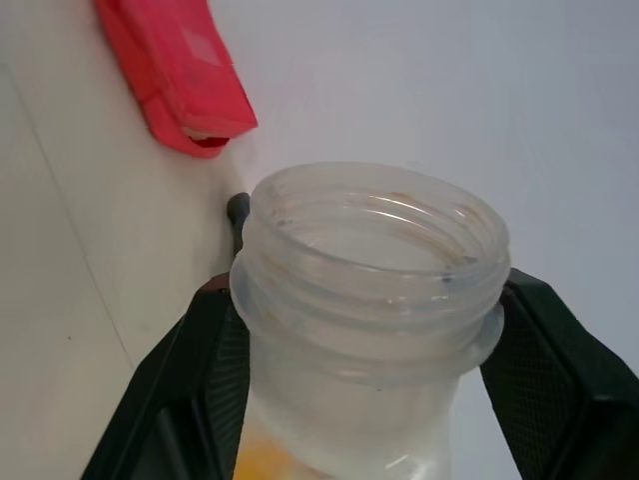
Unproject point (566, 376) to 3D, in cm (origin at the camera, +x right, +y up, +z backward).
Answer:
(3.9, -2.2, -6.0)

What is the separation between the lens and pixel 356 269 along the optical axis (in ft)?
0.212

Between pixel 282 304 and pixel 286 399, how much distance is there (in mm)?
25

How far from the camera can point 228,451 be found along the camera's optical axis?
0.220 ft

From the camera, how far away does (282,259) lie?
70 millimetres

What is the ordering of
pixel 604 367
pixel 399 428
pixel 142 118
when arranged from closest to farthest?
1. pixel 604 367
2. pixel 399 428
3. pixel 142 118

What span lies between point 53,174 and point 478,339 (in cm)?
35.4

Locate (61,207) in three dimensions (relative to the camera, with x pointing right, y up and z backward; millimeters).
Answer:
(-202, 24, -313)

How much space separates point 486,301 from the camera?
0.070m

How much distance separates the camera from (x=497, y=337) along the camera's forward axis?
7.3 cm

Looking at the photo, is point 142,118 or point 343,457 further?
point 142,118

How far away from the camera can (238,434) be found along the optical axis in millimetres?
74

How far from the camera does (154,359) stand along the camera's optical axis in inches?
2.48

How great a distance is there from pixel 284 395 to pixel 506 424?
0.043m

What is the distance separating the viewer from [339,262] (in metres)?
0.066

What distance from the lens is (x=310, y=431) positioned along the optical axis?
0.289 feet

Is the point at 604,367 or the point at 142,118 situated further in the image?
the point at 142,118

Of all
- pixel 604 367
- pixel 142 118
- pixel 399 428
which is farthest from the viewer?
pixel 142 118

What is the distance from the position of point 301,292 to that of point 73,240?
12.12 inches

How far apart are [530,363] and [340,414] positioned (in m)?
0.038

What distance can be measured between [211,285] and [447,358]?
4.6cm

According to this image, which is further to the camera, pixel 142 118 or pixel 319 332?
pixel 142 118

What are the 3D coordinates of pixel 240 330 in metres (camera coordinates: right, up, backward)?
(-0.014, -0.017, -0.073)
